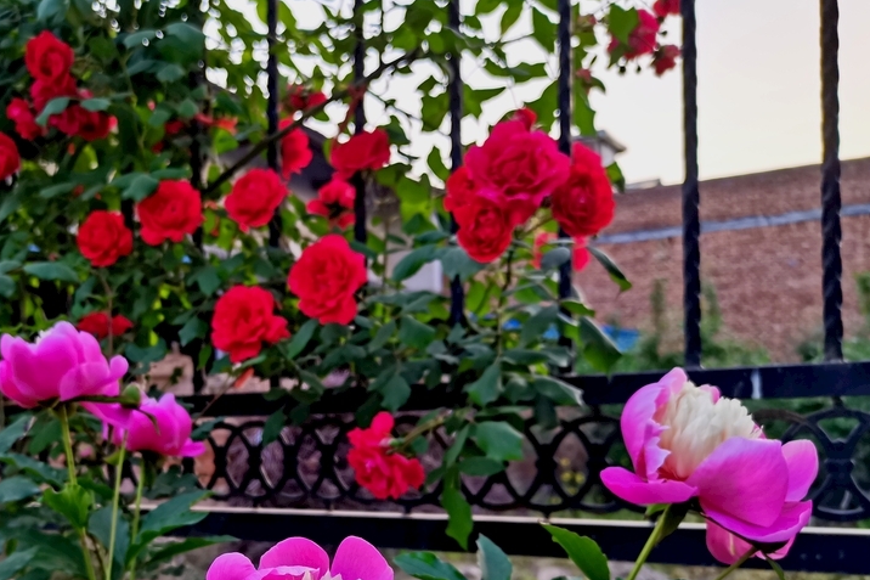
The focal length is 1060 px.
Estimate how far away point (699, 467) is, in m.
0.617
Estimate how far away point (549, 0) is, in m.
1.230
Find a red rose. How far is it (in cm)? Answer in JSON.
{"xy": [515, 169], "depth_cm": 101.8}
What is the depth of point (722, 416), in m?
0.623
